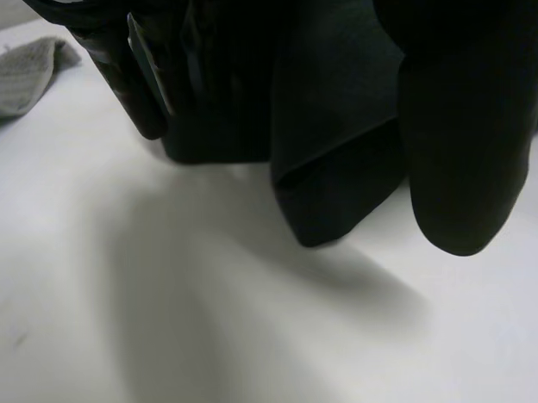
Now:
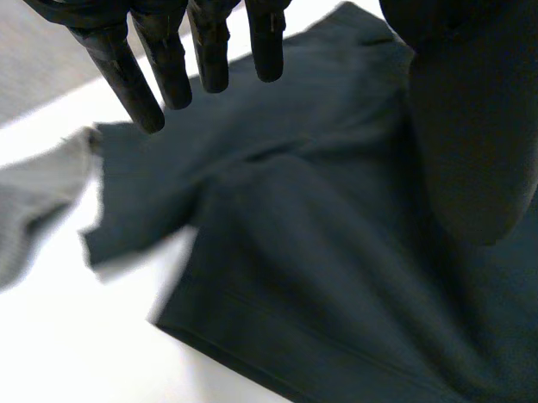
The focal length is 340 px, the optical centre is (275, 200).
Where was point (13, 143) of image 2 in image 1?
out of view
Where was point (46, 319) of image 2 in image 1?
out of view
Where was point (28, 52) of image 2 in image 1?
out of view
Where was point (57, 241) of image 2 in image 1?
out of view
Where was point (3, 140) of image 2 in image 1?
out of view
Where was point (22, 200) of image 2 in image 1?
out of view
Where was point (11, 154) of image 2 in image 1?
out of view
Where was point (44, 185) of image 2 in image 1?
out of view
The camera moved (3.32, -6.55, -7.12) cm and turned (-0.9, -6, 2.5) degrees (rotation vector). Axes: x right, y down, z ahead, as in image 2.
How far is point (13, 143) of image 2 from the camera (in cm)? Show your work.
In image 1: out of view, so can't triangulate
Estimated depth ~ 53.4 cm
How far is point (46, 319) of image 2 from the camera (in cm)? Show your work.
In image 1: out of view, so can't triangulate
Estimated depth ~ 26.2 cm
